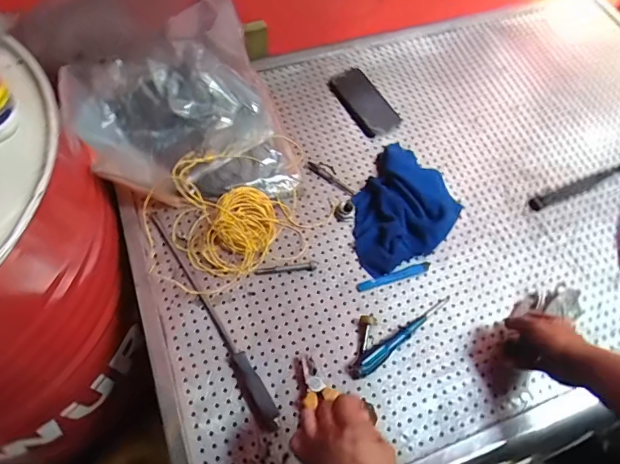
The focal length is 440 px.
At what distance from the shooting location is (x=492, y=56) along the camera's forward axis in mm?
1043

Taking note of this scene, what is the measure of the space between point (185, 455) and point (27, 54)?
59.0cm

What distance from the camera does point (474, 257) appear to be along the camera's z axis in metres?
0.783

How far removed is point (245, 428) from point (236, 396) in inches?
1.72

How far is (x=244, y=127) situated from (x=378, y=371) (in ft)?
1.590

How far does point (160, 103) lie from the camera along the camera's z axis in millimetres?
816

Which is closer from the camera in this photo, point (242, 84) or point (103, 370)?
point (103, 370)

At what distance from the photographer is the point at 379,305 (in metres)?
0.716

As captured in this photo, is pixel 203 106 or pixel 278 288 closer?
pixel 278 288

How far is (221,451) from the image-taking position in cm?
59.2

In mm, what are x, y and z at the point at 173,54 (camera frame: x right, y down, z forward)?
(-248, -324, 794)

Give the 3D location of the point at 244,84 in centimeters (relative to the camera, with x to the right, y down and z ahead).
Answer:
(-13.1, -29.3, 86.7)

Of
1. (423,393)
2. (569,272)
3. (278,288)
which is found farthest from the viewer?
(569,272)

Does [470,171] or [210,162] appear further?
[470,171]

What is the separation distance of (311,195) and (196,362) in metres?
0.348

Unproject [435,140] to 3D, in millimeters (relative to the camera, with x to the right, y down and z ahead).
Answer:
(259, -190, 907)

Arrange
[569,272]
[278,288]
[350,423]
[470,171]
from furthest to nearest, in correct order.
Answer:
[470,171]
[569,272]
[278,288]
[350,423]

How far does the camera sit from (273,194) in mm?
783

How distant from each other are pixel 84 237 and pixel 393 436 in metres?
0.536

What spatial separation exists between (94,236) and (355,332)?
1.412 feet

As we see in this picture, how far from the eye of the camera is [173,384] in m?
0.625

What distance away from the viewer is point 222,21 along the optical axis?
0.834m

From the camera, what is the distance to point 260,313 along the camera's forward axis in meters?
0.693
